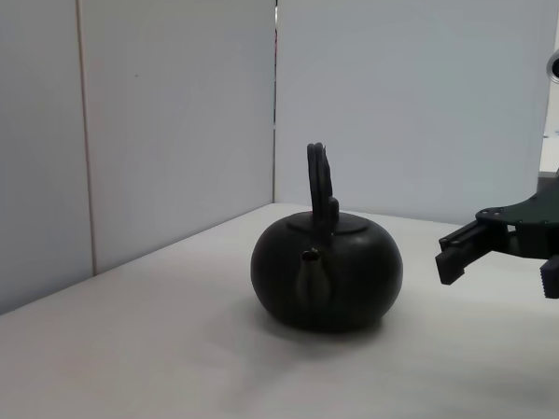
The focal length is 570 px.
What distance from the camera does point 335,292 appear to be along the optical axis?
450mm

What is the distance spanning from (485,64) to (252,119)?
33.5 cm

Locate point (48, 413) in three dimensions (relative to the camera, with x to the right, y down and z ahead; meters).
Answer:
(-0.147, 0.131, 0.366)

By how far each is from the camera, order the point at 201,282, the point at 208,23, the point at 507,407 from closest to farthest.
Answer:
the point at 507,407 < the point at 201,282 < the point at 208,23

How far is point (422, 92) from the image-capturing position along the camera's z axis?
818mm

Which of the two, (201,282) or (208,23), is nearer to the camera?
(201,282)

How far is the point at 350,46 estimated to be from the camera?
0.85 m

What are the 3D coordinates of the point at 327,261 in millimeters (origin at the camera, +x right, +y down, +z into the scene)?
(38, 42, 452)

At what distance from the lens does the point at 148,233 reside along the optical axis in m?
0.68

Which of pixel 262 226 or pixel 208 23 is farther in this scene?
pixel 262 226

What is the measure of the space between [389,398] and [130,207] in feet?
1.24

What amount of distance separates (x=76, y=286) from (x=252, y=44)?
0.44 m

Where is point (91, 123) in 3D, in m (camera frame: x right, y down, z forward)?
(-0.189, -0.087, 0.576)

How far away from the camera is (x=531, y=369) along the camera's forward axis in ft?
1.41

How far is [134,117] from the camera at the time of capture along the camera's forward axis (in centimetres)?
62.9

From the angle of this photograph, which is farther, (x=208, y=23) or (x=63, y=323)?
(x=208, y=23)

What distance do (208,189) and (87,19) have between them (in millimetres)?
288

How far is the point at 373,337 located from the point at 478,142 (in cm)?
43.1

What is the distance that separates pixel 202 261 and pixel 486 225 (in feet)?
1.20

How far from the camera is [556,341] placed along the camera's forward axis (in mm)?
473

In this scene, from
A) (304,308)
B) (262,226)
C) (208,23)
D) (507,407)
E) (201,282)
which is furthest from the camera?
(262,226)

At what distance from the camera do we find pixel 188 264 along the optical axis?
0.65 meters

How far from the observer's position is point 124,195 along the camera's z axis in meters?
0.63
